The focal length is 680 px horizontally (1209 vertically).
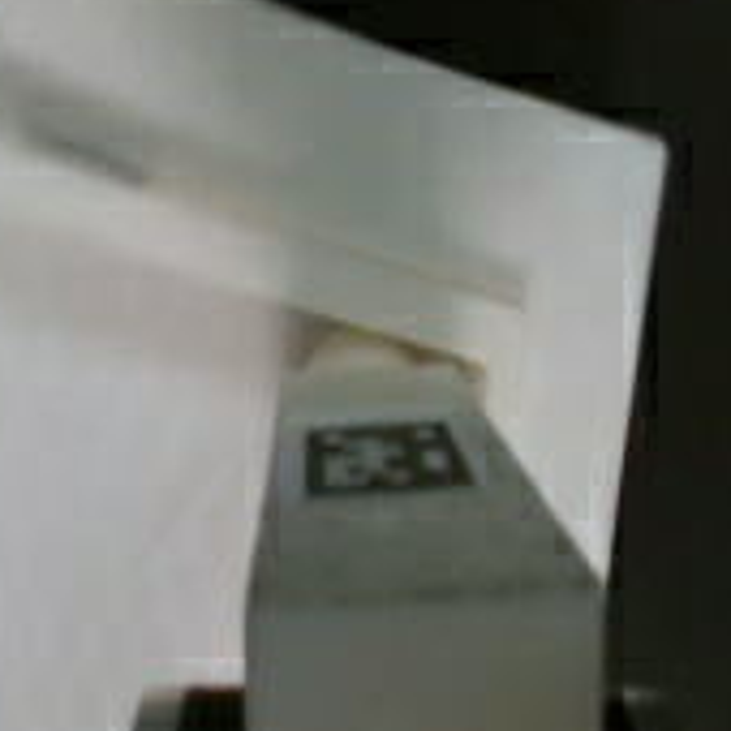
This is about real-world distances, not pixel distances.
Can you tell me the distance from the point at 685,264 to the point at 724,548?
0.04 metres

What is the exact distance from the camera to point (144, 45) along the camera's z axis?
0.12m

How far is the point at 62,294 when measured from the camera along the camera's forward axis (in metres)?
0.15

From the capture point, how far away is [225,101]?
120 millimetres

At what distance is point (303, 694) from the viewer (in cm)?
6.2

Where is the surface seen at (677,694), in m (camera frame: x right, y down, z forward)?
(0.073, 0.043, 0.160)

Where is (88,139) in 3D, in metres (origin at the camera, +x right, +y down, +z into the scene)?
(-0.050, -0.023, 0.122)

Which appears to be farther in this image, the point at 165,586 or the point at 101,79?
the point at 165,586

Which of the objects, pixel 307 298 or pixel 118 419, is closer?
pixel 307 298

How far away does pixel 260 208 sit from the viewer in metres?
0.12

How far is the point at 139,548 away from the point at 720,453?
13.2 cm

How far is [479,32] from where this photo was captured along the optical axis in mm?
145

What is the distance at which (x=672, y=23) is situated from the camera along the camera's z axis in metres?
0.14

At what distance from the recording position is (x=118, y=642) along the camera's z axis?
0.515 feet

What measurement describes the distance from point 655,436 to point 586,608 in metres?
0.10

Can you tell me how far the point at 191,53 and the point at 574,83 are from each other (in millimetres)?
80

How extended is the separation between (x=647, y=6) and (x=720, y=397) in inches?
2.02

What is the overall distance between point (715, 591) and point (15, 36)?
0.16 meters

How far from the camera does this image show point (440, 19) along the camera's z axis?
14.4 cm

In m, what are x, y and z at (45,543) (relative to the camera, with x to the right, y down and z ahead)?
(-0.073, 0.023, 0.154)

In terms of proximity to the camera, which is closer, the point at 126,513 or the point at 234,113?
the point at 234,113
